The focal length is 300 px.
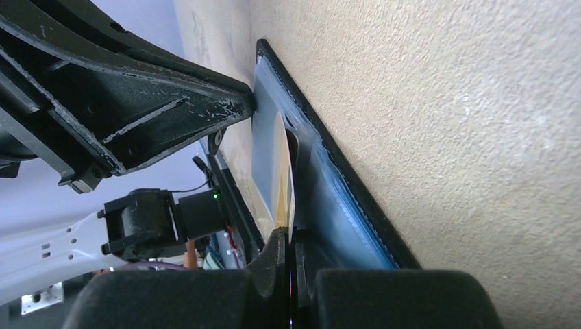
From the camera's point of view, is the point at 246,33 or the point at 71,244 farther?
the point at 71,244

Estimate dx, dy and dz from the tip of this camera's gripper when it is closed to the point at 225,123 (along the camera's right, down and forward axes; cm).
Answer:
(-3.9, -5.2, 2.2)

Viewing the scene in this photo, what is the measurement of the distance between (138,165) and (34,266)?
28.6 cm

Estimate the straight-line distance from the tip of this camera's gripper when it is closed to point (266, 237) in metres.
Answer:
0.147

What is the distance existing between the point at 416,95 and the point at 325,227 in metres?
0.072

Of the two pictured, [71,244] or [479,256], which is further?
[71,244]

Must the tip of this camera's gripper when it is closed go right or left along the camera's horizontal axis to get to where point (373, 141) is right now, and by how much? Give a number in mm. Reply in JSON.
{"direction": "right", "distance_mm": 27}

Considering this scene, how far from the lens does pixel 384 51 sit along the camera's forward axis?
0.265 ft

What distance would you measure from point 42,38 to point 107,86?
0.031 meters

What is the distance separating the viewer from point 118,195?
66.6cm

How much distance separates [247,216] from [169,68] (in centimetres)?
23.7

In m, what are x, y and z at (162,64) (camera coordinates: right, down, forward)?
(-0.069, -0.054, 0.153)

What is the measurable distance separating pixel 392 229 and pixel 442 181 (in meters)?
0.029

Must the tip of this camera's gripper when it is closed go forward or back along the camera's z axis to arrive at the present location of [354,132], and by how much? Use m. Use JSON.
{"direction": "back", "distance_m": 0.044}

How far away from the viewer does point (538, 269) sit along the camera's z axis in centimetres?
5.8

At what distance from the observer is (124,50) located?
0.491 feet

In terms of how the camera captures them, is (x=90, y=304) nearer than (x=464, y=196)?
Yes

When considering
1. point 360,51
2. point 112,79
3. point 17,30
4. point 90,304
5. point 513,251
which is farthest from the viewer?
point 112,79

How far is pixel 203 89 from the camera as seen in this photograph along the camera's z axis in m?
0.155

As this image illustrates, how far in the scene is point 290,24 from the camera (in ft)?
0.413

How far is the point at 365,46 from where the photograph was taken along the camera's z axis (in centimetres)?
8.7

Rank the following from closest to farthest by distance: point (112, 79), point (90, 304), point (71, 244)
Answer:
1. point (90, 304)
2. point (112, 79)
3. point (71, 244)

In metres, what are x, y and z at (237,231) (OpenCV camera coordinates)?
(-0.072, 0.077, 0.368)

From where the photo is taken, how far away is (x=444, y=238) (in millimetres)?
78

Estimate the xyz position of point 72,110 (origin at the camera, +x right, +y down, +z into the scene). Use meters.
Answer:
(-0.110, -0.029, 0.144)

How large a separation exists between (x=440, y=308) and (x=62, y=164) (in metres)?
0.179

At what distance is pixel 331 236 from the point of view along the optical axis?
0.412 feet
